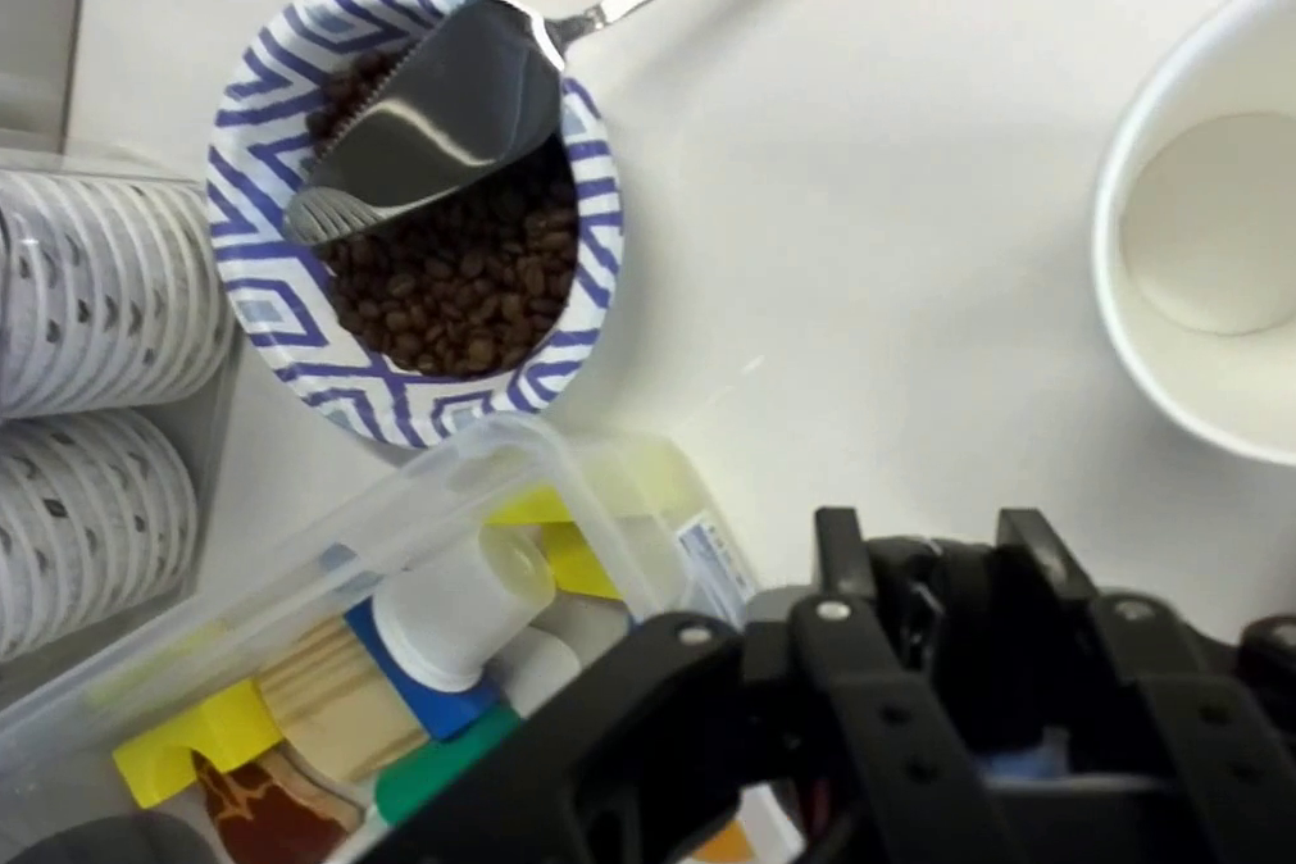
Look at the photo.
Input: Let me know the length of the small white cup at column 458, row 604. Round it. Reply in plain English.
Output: 6 cm end to end.
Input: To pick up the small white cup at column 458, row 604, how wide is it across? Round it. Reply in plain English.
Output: It measures about 4 cm.
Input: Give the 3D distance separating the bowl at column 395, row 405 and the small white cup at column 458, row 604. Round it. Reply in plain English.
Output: I get 7 cm.
